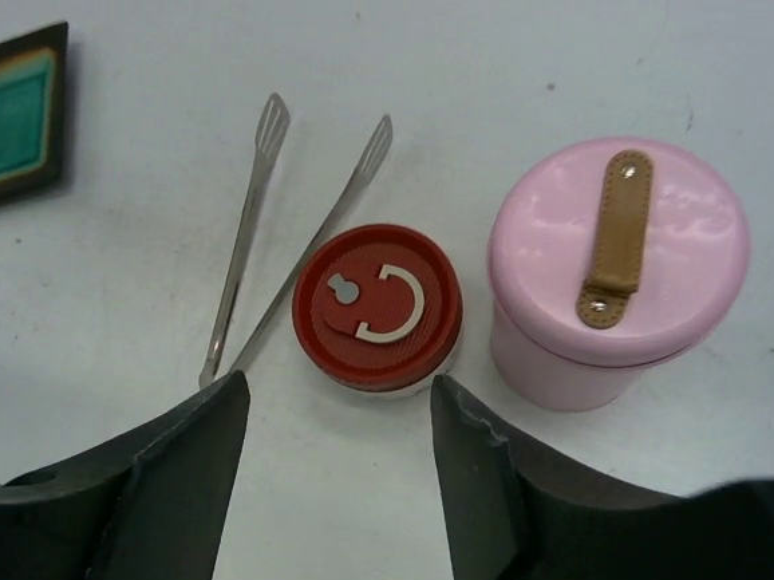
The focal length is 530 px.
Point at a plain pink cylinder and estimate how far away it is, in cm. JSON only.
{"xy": [567, 365], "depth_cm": 25.2}
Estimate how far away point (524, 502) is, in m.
0.086
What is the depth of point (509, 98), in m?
0.457
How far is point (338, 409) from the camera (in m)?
0.405
